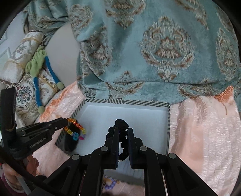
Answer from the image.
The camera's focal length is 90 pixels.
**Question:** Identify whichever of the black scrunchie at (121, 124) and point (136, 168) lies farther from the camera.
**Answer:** The black scrunchie at (121, 124)

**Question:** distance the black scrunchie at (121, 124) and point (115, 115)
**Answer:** 18.8 cm

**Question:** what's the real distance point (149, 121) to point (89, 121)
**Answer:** 20.6 cm

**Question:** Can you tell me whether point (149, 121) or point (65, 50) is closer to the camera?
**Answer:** Point (149, 121)

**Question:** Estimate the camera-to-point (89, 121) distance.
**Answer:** 32.1 cm

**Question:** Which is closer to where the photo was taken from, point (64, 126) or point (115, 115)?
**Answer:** Point (64, 126)

